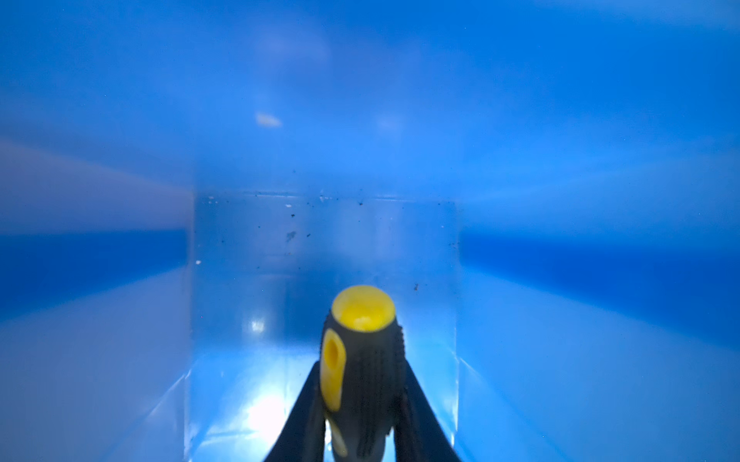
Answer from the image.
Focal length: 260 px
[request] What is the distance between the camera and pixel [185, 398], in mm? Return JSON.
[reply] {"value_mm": 114}
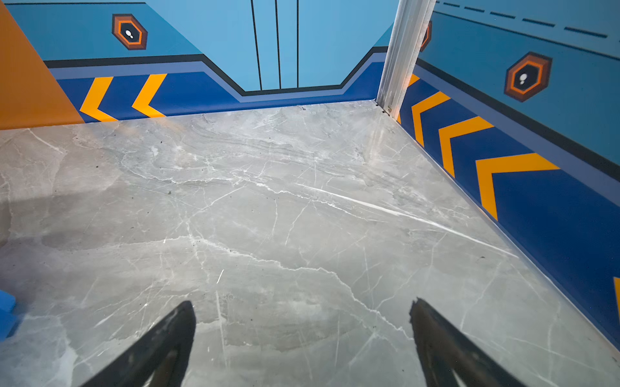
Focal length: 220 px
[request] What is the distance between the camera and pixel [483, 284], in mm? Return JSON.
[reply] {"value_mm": 190}
